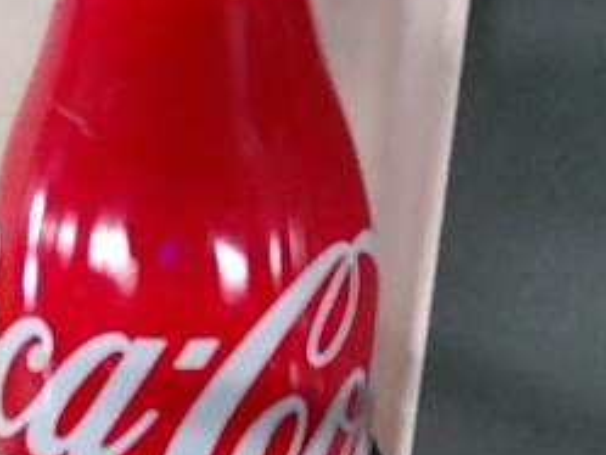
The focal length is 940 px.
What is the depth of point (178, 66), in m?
0.09
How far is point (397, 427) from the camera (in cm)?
18.0
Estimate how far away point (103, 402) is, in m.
0.09
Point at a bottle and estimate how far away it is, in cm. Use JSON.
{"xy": [178, 263], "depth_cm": 9.1}
